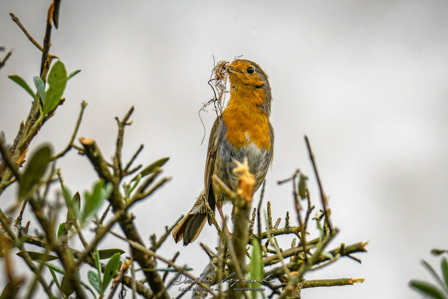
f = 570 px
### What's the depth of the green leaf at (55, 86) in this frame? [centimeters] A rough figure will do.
38 centimeters, roughly.

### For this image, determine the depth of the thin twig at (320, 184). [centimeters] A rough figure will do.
About 38 centimeters from the camera.

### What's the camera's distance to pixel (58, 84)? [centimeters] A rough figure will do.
Its depth is about 38 centimeters.

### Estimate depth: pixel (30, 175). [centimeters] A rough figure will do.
Its depth is about 35 centimeters.

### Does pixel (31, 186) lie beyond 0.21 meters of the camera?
yep

